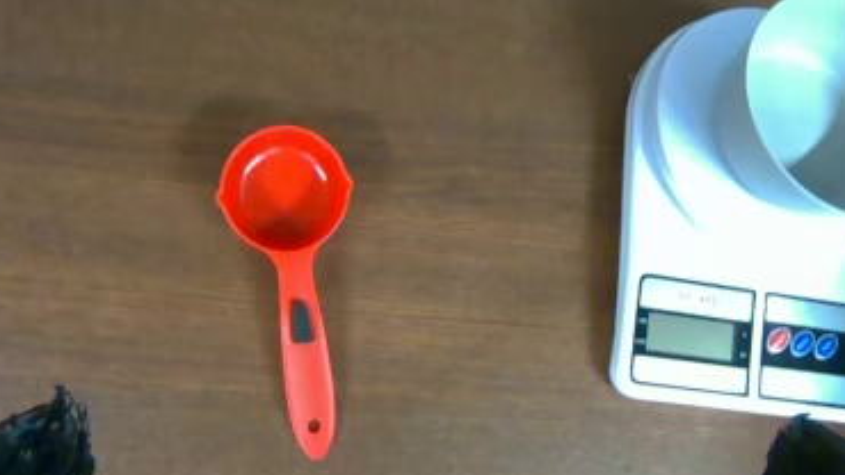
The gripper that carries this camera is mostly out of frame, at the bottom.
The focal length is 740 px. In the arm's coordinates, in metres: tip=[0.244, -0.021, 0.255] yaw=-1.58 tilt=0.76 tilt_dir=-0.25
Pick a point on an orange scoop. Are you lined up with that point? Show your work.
Orange scoop: pixel (284, 192)
Going straight down, the gripper lands at: (312, 418)
Offset right in the image: about -0.019 m
Offset up in the image: about 0.106 m
Image right, in the arm's axes = (cos(yaw), sin(yaw)) = (cos(-1.58), sin(-1.58)) = (-0.009, -1.000)
Image up, in the arm's axes = (-sin(yaw), cos(yaw)) = (1.000, -0.009)
Move = offset right * image right + offset up * image up = -0.019 * (-0.009, -1.000) + 0.106 * (1.000, -0.009) = (0.106, 0.018) m
Goal = tip + move = (0.244, -0.021) + (0.106, 0.018) = (0.350, -0.003) m
Length of the move = sqrt(0.106^2 + 0.018^2) = 0.108 m
Lined up (within 0.02 m)? 0.108 >= 0.02, so no
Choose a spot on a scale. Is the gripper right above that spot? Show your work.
Scale: pixel (750, 277)
Going straight down, the gripper lands at: (312, 418)
Offset right in the image: about 0.226 m
Offset up in the image: about 0.073 m
Image right, in the arm's axes = (cos(yaw), sin(yaw)) = (cos(-1.58), sin(-1.58)) = (-0.009, -1.000)
Image up, in the arm's axes = (-sin(yaw), cos(yaw)) = (1.000, -0.009)
Move = offset right * image right + offset up * image up = 0.226 * (-0.009, -1.000) + 0.073 * (1.000, -0.009) = (0.071, -0.227) m
Goal = tip + move = (0.244, -0.021) + (0.071, -0.227) = (0.315, -0.248) m
Length of the move = sqrt(0.071^2 + (-0.227)^2) = 0.238 m
Lined up (within 0.02 m)? 0.238 >= 0.02, so no
